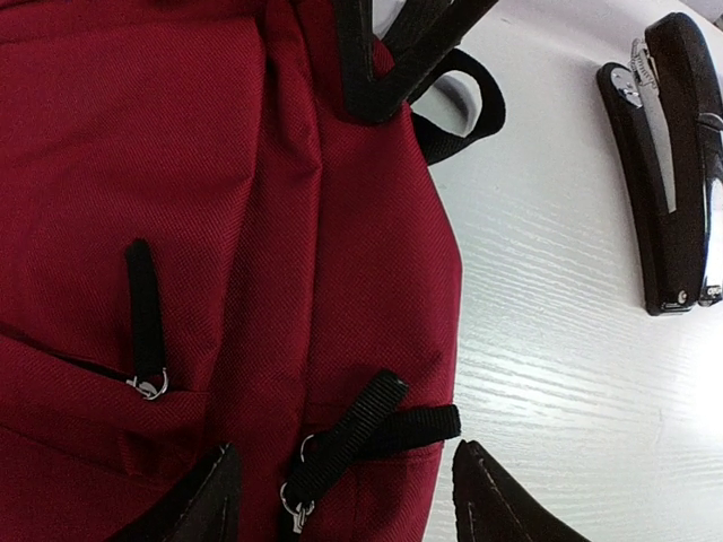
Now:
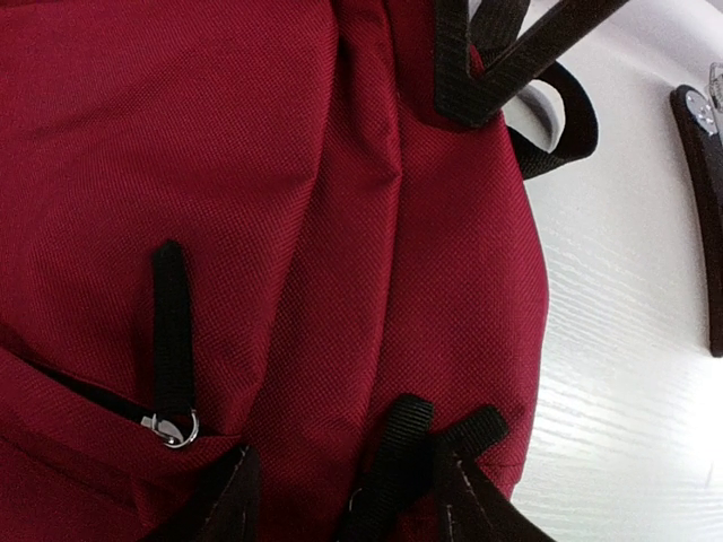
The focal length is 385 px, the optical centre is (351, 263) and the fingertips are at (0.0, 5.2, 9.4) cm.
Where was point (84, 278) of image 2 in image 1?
[72, 278]
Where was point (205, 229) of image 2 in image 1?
[166, 227]
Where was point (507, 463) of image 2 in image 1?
[432, 404]
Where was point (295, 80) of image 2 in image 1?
[231, 98]
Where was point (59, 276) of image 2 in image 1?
[51, 280]
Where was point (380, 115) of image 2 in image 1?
[301, 120]
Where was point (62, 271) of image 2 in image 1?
[53, 276]
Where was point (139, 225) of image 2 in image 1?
[114, 229]
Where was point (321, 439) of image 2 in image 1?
[269, 392]
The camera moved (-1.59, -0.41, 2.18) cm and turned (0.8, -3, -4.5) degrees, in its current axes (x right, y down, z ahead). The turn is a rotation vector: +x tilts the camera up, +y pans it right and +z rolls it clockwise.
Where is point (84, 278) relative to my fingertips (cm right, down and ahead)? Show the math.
In image 1: (72, 278)
Lens distortion: too large to triangulate
Estimated depth: about 9.2 cm
Right of the camera: about -7.7 cm
Down from the camera: about 0.4 cm
From the fingertips = (right, down, depth) - fingertips = (-7.7, 0.4, 9.2) - (0.0, 5.2, 9.4) = (-7.7, -4.8, -0.2) cm
Between the fingers? no
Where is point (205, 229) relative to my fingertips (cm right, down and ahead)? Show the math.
In image 1: (166, 227)
Lens distortion: too large to triangulate
Estimated depth: about 9.7 cm
Right of the camera: about -3.9 cm
Down from the camera: about -0.9 cm
From the fingertips = (right, down, depth) - fingertips = (-3.9, -0.9, 9.7) - (0.0, 5.2, 9.4) = (-3.9, -6.1, 0.3) cm
Between the fingers? no
